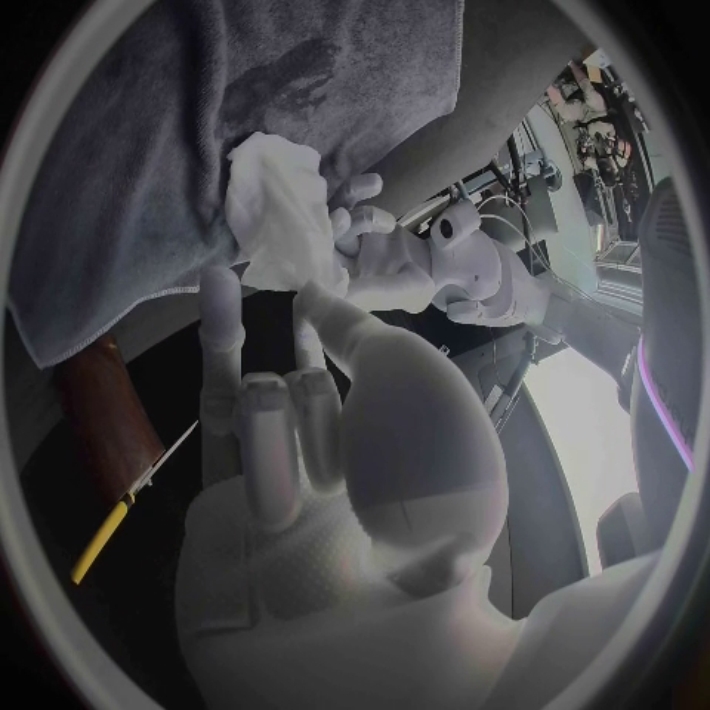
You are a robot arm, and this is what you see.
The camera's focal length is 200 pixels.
Input: does point [414, 172] sit closer to the lens than point [385, 169] does
Output: No.
Input: point [386, 135] or point [466, 160] nearer to camera
Output: point [386, 135]
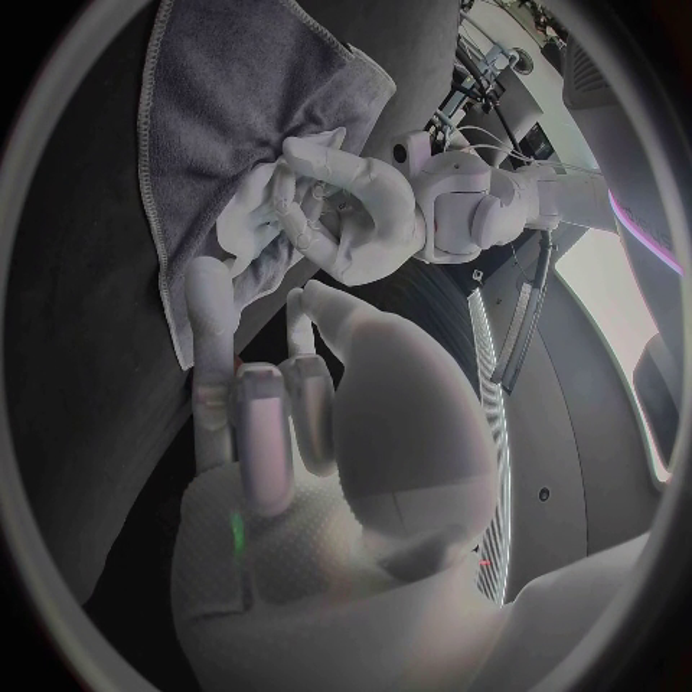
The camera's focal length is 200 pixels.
Input: does point [179, 241] sit closer to the lens than the mask at pixel [248, 237] does
Output: Yes.
Input: point [244, 306] or point [244, 322] nearer to camera
Output: point [244, 306]
